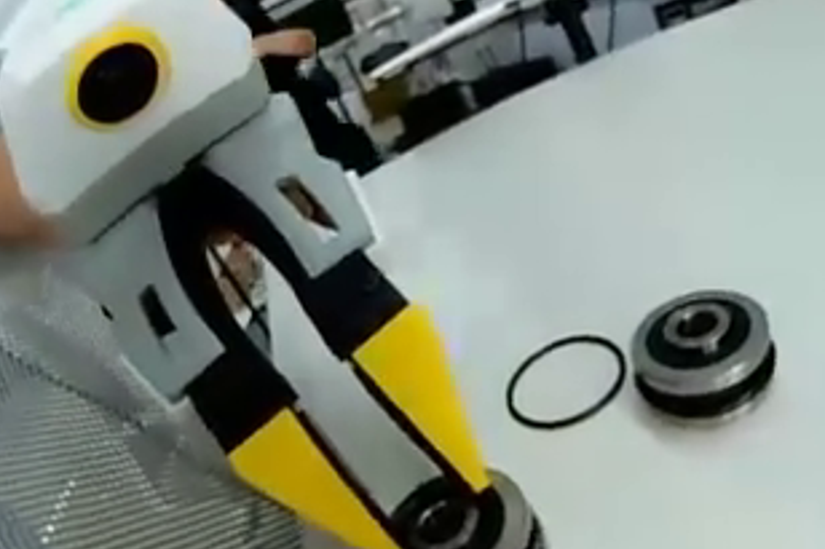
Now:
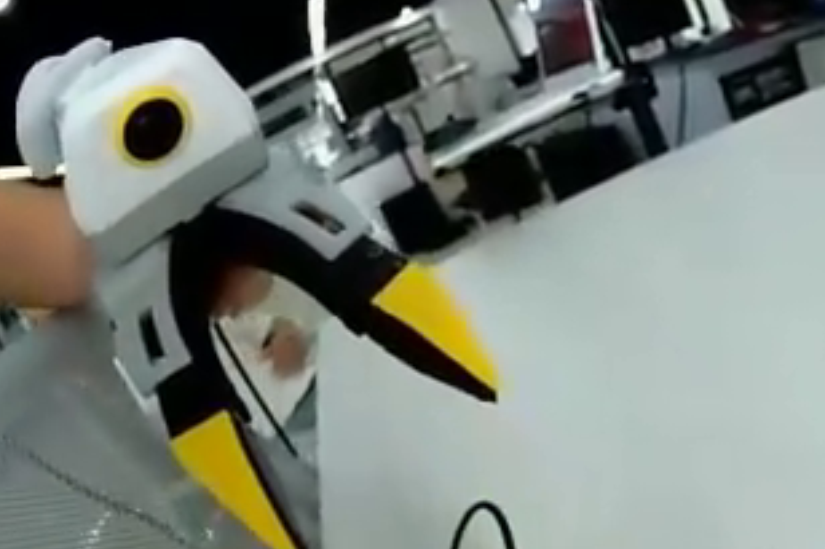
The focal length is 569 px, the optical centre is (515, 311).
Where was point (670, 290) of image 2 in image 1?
[599, 151]
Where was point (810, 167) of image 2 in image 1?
[733, 56]
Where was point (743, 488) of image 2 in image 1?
[673, 278]
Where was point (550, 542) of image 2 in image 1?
[494, 344]
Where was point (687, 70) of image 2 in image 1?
out of view
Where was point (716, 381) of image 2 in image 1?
[643, 208]
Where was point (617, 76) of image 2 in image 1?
out of view
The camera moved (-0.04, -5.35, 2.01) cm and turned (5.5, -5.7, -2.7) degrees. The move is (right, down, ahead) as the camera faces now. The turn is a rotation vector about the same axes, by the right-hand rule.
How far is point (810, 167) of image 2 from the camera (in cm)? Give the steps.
Same point in image 1: (733, 56)
Lens distortion: too large to triangulate
Depth ≈ 42.4 cm
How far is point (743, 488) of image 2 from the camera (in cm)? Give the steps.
Same point in image 1: (673, 278)
Lens distortion: too large to triangulate
Depth ≈ 18.8 cm
